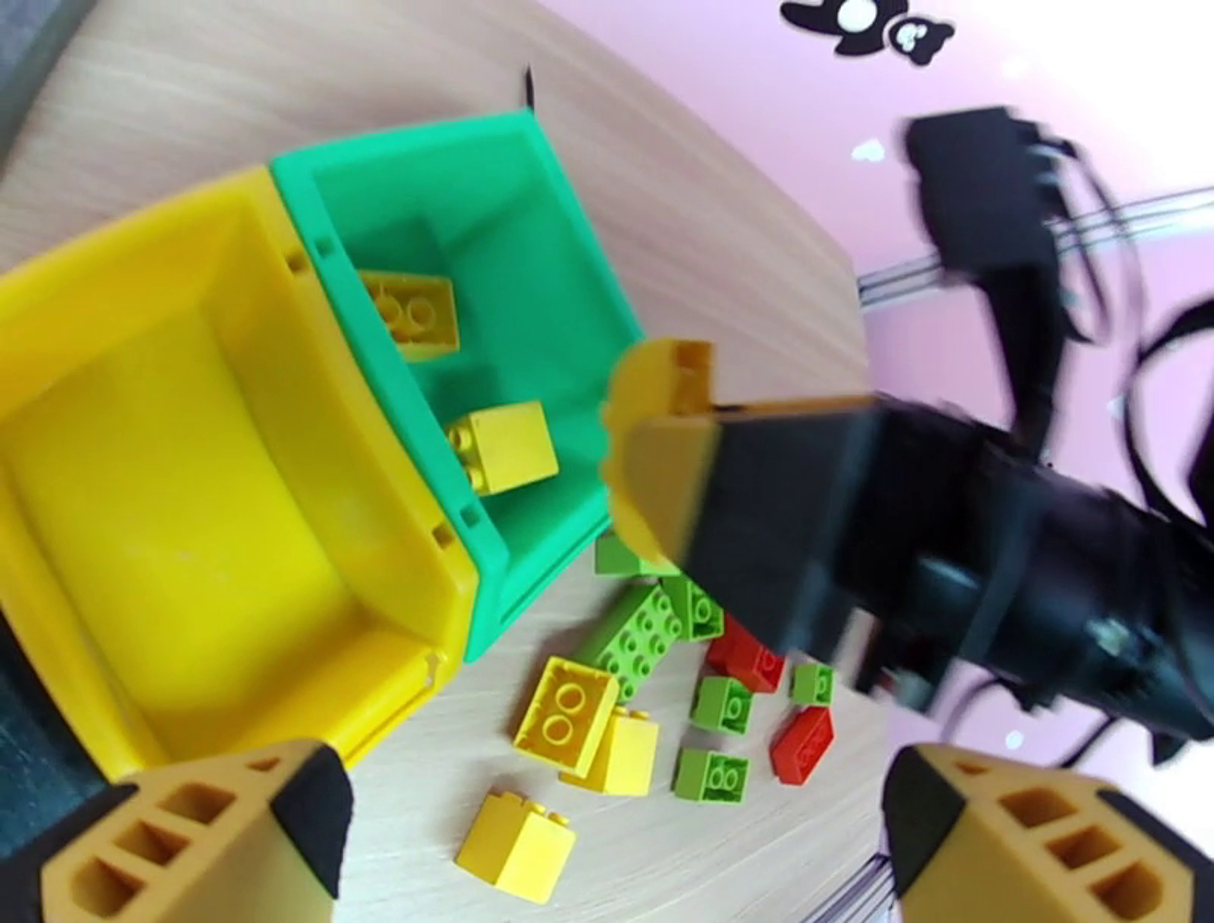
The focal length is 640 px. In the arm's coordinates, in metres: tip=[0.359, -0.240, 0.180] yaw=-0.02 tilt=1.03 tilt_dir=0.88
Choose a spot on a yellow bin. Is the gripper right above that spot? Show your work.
Yellow bin: at (234, 568)
Going straight down, the gripper lands at: (287, 685)
Offset right in the picture ≈ -0.022 m
Offset up in the picture ≈ 0.041 m
Picture right, in the arm's axes = (cos(yaw), sin(yaw)) = (cos(-0.02), sin(-0.02)) = (1.000, -0.020)
Picture up, in the arm's axes = (-sin(yaw), cos(yaw)) = (0.020, 1.000)
Move = offset right × picture right + offset up × picture up = -0.022 × (1.000, -0.020) + 0.041 × (0.020, 1.000) = (-0.021, 0.041) m
Target = tip + move = (0.359, -0.240) + (-0.021, 0.041) = (0.338, -0.199) m
Distance to move = √((-0.021)² + 0.041²) = 0.046 m
Lined up (within 0.02 m)? 0.046 ≥ 0.02, so no
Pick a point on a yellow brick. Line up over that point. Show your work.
Yellow brick: at (516, 847)
Going straight down, the gripper lands at: (287, 685)
Offset right in the picture ≈ 0.088 m
Offset up in the picture ≈ -0.068 m
Picture right, in the arm's axes = (cos(yaw), sin(yaw)) = (cos(-0.02), sin(-0.02)) = (1.000, -0.020)
Picture up, in the arm's axes = (-sin(yaw), cos(yaw)) = (0.020, 1.000)
Move = offset right × picture right + offset up × picture up = 0.088 × (1.000, -0.020) + (-0.068) × (0.020, 1.000) = (0.087, -0.070) m
Target = tip + move = (0.359, -0.240) + (0.087, -0.070) = (0.446, -0.310) m
Distance to move = √(0.087² + (-0.070)²) = 0.112 m
Lined up before the move (within 0.02 m)? 0.112 ≥ 0.02, so no
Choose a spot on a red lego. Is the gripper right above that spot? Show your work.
Red lego: at (806, 738)
Going straight down, the gripper lands at: (287, 685)
Offset right in the picture ≈ 0.357 m
Offset up in the picture ≈ -0.056 m
Picture right, in the arm's axes = (cos(yaw), sin(yaw)) = (cos(-0.02), sin(-0.02)) = (1.000, -0.020)
Picture up, in the arm's axes = (-sin(yaw), cos(yaw)) = (0.020, 1.000)
Move = offset right × picture right + offset up × picture up = 0.357 × (1.000, -0.020) + (-0.056) × (0.020, 1.000) = (0.356, -0.063) m
Target = tip + move = (0.359, -0.240) + (0.356, -0.063) = (0.715, -0.303) m
Distance to move = √(0.356² + (-0.063)²) = 0.362 m
Lined up (within 0.02 m)? 0.362 ≥ 0.02, so no
